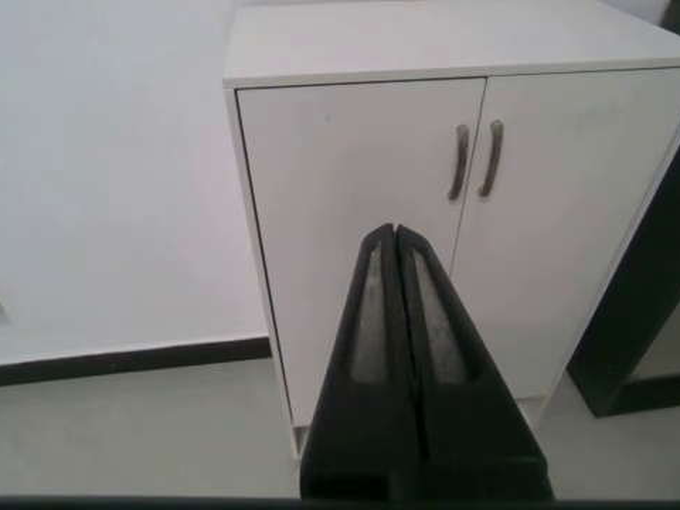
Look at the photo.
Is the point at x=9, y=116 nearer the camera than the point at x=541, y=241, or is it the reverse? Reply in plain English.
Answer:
For the point at x=9, y=116 versus the point at x=541, y=241, closer to the camera is the point at x=541, y=241.
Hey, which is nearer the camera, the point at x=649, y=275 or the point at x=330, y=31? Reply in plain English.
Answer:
Weighing the point at x=649, y=275 against the point at x=330, y=31 for camera distance, the nearer is the point at x=330, y=31.
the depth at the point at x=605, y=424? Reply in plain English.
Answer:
Measured from the camera, the point at x=605, y=424 is 103.1 centimetres away.
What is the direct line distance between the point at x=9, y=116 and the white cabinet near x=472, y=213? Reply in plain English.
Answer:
The vector from the point at x=9, y=116 to the white cabinet near x=472, y=213 has a length of 70.9 centimetres.
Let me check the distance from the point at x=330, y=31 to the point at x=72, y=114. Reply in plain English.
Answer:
Measured in 3D, the distance from the point at x=330, y=31 to the point at x=72, y=114 is 45.1 centimetres.
